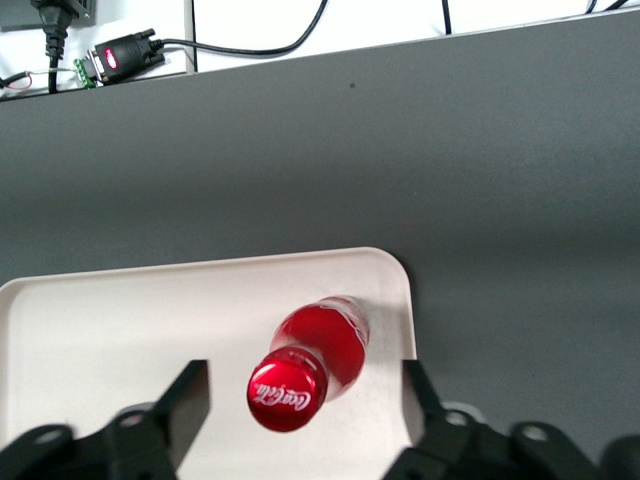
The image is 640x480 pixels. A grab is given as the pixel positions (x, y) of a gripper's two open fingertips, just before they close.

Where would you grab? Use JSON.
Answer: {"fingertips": [[255, 339], [339, 413]]}

